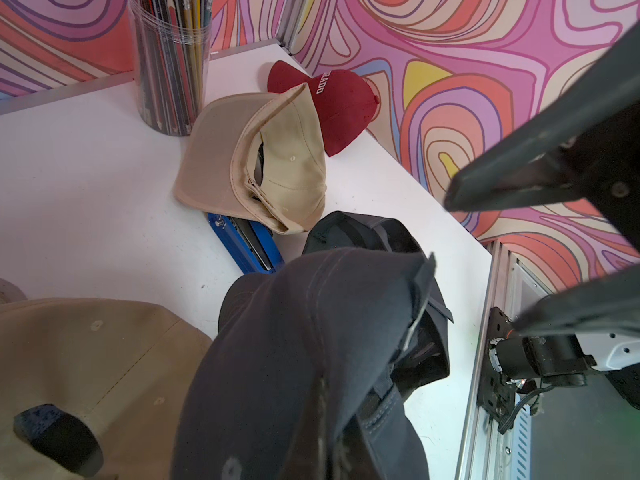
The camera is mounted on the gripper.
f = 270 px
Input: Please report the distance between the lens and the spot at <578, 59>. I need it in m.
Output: 0.436
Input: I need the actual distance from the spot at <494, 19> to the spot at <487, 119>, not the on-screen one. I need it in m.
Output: 0.162
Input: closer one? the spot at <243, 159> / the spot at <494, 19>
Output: spot at <243, 159>
